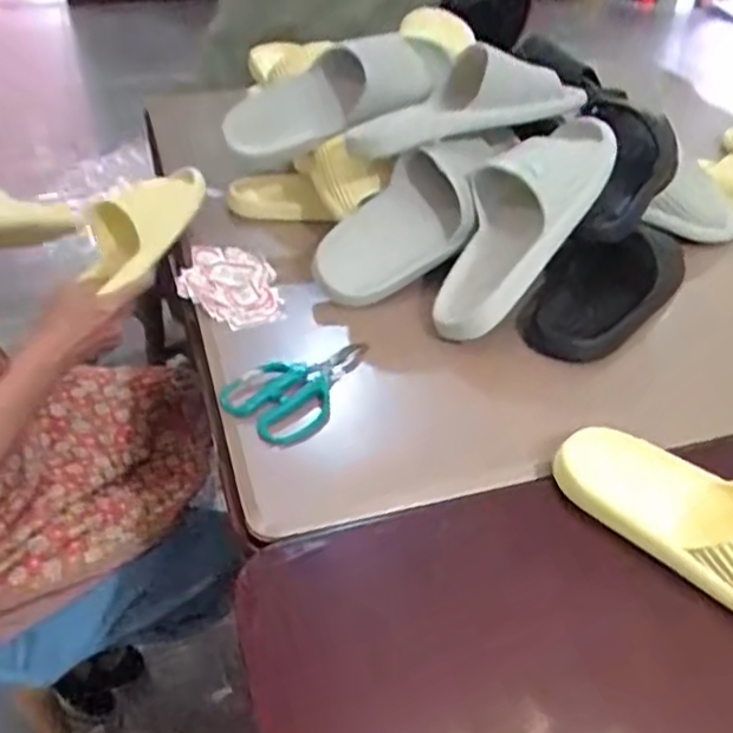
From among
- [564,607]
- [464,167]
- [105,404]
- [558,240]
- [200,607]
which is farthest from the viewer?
[105,404]

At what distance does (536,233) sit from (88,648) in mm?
679

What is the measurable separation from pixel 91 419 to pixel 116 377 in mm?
84

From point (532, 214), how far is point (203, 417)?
22.25 inches

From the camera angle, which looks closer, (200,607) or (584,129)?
(584,129)

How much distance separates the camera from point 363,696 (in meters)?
0.621

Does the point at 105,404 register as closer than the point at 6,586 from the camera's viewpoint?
No

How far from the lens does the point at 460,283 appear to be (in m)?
0.726

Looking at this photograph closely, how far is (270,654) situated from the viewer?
59.0 centimetres

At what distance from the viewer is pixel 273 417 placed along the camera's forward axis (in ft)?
2.088

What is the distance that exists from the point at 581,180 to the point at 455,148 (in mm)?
134

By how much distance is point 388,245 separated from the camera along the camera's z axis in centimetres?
79.2

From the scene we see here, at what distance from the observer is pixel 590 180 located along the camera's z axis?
707 millimetres

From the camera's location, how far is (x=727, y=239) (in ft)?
2.890

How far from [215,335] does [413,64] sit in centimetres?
42.3

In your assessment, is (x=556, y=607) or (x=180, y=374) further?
(x=180, y=374)

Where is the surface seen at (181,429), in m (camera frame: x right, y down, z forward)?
(-0.262, 0.089, 1.047)

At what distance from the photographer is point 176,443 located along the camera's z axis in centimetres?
103.3

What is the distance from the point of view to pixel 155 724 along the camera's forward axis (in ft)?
3.902

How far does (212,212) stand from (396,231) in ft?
0.910

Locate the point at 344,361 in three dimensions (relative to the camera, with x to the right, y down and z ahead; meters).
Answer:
(-0.021, -0.005, 0.700)

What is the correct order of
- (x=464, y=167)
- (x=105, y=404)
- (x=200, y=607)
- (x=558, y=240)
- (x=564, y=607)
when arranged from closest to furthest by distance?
(x=564, y=607) → (x=558, y=240) → (x=464, y=167) → (x=200, y=607) → (x=105, y=404)

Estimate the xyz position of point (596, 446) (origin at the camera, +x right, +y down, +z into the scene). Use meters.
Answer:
(0.179, 0.062, 0.576)
